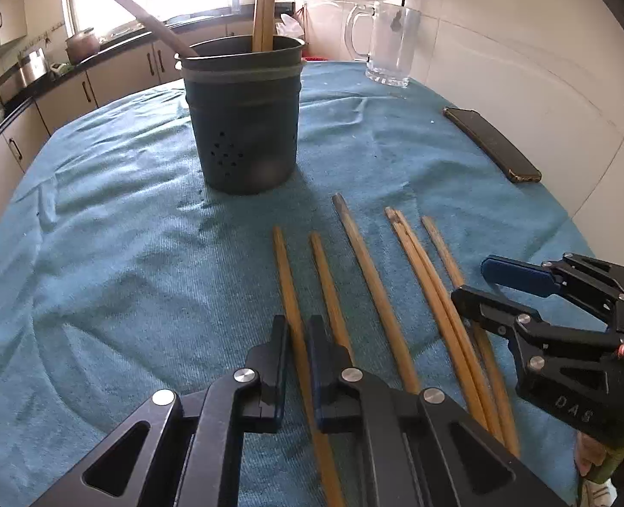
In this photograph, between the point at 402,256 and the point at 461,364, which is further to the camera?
the point at 402,256

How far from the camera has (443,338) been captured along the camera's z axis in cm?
12.9

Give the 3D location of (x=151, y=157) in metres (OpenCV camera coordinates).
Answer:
(-0.153, -0.094, 0.209)

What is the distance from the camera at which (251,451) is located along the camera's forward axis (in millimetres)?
92

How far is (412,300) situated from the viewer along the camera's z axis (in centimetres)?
14.3

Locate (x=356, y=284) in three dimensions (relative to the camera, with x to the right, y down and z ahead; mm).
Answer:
(25, 18, 147)

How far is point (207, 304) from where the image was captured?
0.132 m

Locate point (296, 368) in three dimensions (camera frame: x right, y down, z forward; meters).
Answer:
(-0.007, 0.053, 0.114)

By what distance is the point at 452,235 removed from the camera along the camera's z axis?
17.6 cm

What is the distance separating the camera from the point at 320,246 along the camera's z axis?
156 millimetres

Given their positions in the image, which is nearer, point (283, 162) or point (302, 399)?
point (302, 399)

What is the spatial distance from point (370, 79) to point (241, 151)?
35.4cm

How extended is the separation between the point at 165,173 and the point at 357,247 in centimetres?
16.9

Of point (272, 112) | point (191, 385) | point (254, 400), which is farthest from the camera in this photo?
point (272, 112)

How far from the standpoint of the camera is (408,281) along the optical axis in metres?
0.151

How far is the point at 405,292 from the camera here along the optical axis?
0.146m

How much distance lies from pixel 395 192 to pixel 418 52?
55.9cm

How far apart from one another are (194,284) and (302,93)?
0.284 metres

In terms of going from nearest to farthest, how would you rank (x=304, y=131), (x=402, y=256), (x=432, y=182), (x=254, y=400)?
(x=254, y=400) < (x=402, y=256) < (x=432, y=182) < (x=304, y=131)

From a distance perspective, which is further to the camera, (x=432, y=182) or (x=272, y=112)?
(x=432, y=182)

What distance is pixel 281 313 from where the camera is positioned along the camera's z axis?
0.439 ft

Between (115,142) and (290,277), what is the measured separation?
10.91 inches

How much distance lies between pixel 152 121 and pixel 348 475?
381 mm
